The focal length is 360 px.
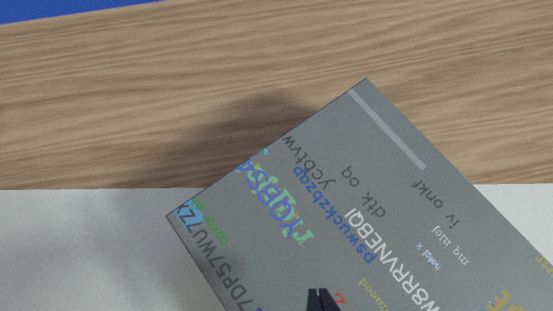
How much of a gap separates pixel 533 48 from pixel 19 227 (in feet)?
0.992

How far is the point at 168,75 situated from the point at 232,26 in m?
0.051

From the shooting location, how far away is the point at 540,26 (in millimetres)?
225

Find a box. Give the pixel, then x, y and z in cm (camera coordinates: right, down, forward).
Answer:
[359, 223], at (3.1, 2.6, 13.8)

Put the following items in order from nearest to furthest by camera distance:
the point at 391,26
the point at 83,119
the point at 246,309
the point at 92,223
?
the point at 246,309 < the point at 92,223 < the point at 83,119 < the point at 391,26

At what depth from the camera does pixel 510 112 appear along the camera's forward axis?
0.203m

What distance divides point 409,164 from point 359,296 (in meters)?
0.055

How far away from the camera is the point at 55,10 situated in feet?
1.982

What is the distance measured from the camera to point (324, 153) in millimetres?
148

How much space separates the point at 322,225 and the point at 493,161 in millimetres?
115

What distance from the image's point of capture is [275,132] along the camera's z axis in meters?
0.199

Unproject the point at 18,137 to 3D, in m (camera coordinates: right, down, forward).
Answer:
(-0.141, -0.010, 0.198)

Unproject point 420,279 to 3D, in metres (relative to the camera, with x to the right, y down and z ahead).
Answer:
(0.052, 0.045, 0.130)

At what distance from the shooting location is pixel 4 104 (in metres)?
0.206

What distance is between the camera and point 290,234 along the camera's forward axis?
0.447 ft

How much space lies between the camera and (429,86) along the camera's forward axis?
0.686 ft

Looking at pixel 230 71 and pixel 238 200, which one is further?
pixel 230 71

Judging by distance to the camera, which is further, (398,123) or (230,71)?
(230,71)
